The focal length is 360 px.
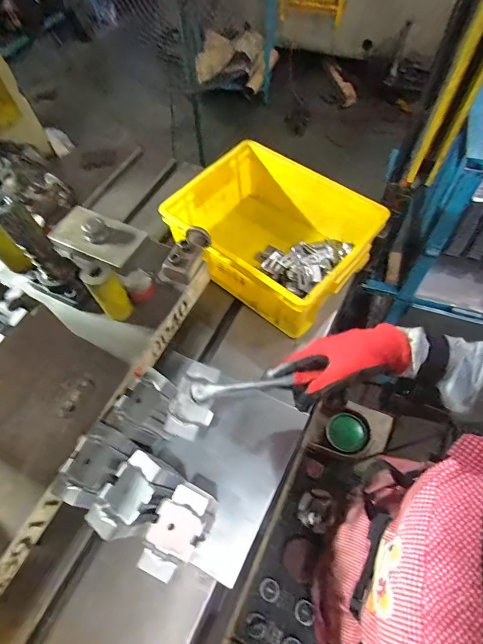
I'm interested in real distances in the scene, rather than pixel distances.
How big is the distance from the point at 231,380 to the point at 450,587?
430mm

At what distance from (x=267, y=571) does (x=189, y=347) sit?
0.401 m

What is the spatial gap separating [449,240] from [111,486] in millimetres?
1097

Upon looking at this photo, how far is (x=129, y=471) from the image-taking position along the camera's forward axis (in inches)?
17.02

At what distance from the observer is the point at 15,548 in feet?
1.388

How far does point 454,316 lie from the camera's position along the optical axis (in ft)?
3.313

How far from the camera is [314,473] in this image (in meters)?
0.667

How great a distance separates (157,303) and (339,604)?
1.503ft

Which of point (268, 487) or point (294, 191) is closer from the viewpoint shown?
point (268, 487)

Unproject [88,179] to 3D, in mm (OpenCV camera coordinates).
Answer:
(-413, -385, 974)

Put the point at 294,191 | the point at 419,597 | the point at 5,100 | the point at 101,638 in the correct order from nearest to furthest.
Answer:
the point at 419,597, the point at 5,100, the point at 101,638, the point at 294,191

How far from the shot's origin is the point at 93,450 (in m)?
0.447

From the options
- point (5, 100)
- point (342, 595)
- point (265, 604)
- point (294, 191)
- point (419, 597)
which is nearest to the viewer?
point (419, 597)

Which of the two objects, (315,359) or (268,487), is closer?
(315,359)

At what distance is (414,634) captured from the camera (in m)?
0.234

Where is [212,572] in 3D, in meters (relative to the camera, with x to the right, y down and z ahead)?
(-0.039, 0.342, 0.493)

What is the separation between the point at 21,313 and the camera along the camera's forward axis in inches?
17.62

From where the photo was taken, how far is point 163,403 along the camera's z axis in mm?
480

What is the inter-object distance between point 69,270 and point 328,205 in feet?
1.622

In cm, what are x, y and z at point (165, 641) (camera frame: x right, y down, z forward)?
(-10.1, 42.7, 48.3)

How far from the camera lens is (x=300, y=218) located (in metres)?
0.789

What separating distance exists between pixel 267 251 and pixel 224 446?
0.406 m

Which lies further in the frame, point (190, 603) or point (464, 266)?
point (464, 266)
